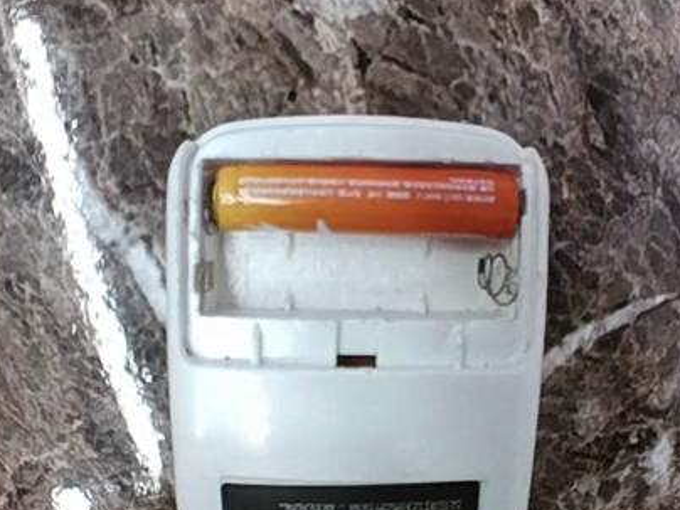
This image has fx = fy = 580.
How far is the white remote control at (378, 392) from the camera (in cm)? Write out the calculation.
Physical size ≈ 5.2 cm
Edges: (169, 392), (539, 392)
Size in the image = 539 - 169 = 370 px
Depth = focal length × physical size / size in the image = 580 × 5.2 / 370 = 8.2 cm
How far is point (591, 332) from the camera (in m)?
0.114
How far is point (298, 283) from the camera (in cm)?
7.9
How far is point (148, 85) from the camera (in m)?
0.106
